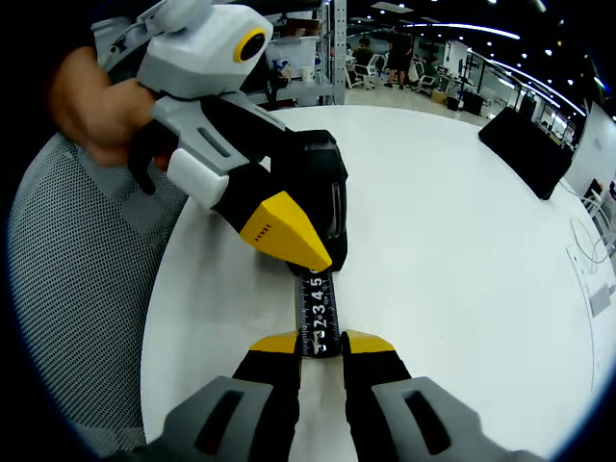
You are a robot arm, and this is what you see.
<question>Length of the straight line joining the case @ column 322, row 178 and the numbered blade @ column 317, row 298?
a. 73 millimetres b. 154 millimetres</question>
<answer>a</answer>
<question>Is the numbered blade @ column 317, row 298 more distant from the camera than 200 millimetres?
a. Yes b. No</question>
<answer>b</answer>
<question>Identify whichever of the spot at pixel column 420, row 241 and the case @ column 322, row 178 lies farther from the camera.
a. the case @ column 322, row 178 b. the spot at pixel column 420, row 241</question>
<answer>b</answer>
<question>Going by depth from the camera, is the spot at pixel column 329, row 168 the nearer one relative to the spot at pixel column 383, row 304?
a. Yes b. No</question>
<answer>a</answer>
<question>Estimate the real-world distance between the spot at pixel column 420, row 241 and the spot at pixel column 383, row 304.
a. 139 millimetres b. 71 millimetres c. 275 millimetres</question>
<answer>b</answer>
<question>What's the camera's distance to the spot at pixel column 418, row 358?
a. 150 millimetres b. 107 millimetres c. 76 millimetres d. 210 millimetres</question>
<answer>b</answer>
